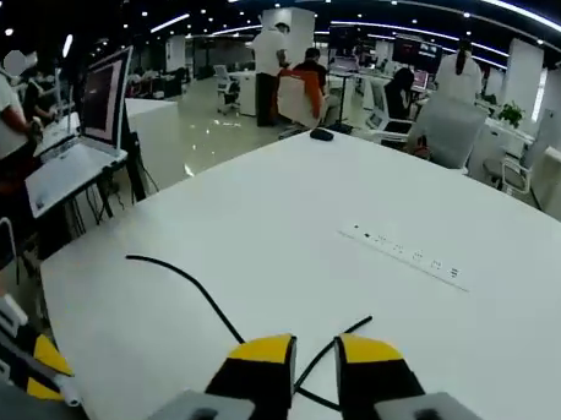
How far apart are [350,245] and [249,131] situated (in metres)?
3.526

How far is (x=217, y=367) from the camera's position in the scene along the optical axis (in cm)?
29.0

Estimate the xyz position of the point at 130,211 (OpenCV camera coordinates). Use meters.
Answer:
(-0.395, -0.002, 0.597)

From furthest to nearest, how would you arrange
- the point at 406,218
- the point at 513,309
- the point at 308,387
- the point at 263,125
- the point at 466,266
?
the point at 263,125
the point at 406,218
the point at 466,266
the point at 513,309
the point at 308,387

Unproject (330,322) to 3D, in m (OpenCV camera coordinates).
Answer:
(0.069, 0.165, 0.349)

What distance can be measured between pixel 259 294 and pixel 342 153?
0.661 m

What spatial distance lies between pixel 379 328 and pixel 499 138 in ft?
9.736

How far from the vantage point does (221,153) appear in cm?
305.1

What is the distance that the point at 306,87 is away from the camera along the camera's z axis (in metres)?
2.843

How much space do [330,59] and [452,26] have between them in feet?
11.706

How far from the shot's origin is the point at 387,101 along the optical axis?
232.8 cm

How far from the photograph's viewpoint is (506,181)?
5.528 ft

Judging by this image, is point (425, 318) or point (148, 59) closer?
point (425, 318)

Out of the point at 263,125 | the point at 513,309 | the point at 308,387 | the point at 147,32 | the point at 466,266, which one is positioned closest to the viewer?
the point at 308,387

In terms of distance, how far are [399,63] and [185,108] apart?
14.488ft

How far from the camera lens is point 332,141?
1.015 metres

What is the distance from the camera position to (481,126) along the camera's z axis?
96.5cm

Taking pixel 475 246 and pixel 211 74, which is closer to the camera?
pixel 475 246

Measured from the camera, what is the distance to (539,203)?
166.8 centimetres

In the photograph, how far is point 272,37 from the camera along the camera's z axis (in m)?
3.250

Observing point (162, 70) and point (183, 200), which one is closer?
point (183, 200)

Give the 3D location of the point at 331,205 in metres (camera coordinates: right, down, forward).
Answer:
(0.121, -0.012, 0.611)

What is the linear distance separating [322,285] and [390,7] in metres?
6.569
